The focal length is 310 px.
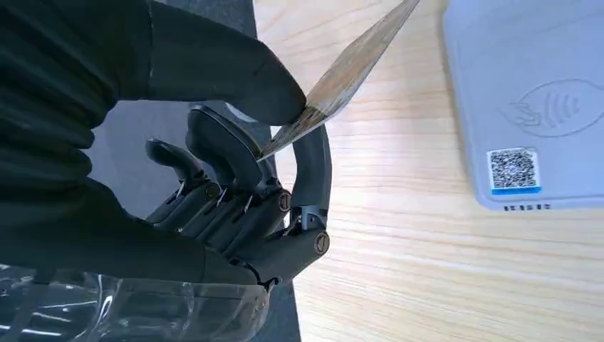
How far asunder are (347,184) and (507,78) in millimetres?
128

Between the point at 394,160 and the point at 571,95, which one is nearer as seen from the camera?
the point at 571,95

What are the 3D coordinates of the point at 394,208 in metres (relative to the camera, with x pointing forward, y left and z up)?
(0.228, -0.068, -0.026)

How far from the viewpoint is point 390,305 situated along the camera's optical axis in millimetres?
254

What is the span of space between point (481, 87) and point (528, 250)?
0.105m

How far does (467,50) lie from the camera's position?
162 millimetres

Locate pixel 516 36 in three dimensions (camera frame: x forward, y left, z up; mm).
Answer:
(149, -105, 67)

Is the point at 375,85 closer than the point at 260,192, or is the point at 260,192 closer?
the point at 260,192

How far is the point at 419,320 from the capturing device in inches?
9.59

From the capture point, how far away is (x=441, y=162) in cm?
20.2

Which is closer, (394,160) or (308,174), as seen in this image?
(308,174)

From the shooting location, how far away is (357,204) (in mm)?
246

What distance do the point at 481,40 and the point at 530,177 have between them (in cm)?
7.5

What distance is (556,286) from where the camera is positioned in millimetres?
183

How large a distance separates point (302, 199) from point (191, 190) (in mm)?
57

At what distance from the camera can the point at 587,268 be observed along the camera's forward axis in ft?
0.565

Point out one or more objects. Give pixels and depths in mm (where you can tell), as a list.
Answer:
- card [350, 65]
- sensor [542, 100]: 148 mm

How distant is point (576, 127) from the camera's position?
5.67 inches
